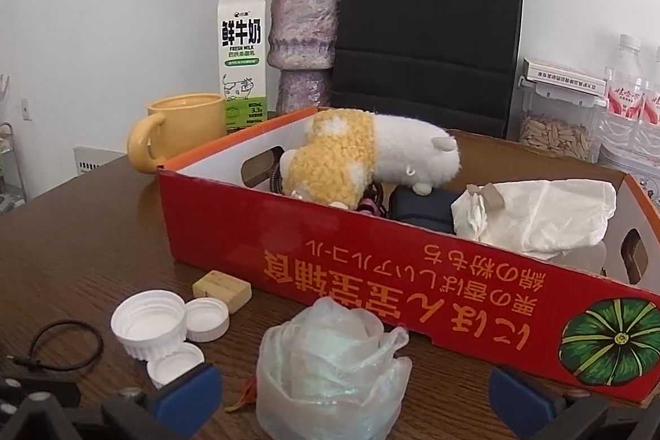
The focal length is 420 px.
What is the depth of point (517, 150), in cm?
36.2
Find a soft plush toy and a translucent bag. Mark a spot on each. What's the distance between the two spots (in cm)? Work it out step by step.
Soft plush toy: pixel (351, 149), depth ~ 28.3 cm
Translucent bag: pixel (329, 376), depth ~ 13.7 cm
Offset across the image ~ 11.8 cm
Depth offset = 28.3 - 13.7 = 14.6 cm
Straight-line distance = sqrt(offset across the image**2 + depth offset**2) = sqrt(11.8**2 + 14.6**2) = 18.8 cm
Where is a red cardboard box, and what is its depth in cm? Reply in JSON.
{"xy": [611, 333], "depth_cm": 17.6}
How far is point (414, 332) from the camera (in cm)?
23.6
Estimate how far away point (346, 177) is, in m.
0.270
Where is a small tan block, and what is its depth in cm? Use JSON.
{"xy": [216, 284], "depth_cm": 24.5}
